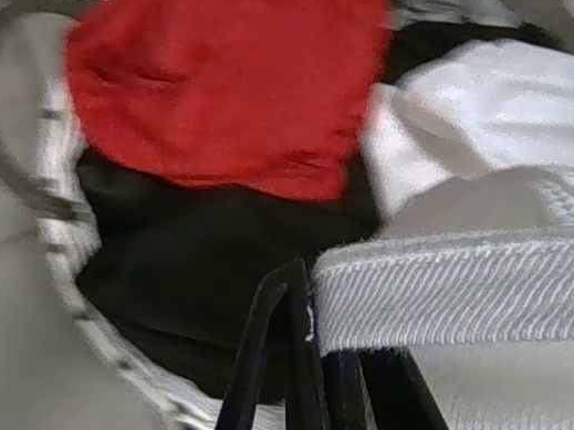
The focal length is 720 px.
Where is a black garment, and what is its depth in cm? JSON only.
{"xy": [197, 242], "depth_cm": 43.6}
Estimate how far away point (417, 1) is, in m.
0.542
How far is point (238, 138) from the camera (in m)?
0.421
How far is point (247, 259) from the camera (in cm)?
44.0
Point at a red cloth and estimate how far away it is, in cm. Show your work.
Position in the image: (227, 52)
Edges: (77, 24), (379, 60)
Size in pixels = sqrt((379 - 77)^2 + (60 - 24)^2) = 304 px
Physical size ≈ 18.0 cm
Depth = focal length * physical size / size in pixels = 720 * 18.0 / 304 = 42.6 cm
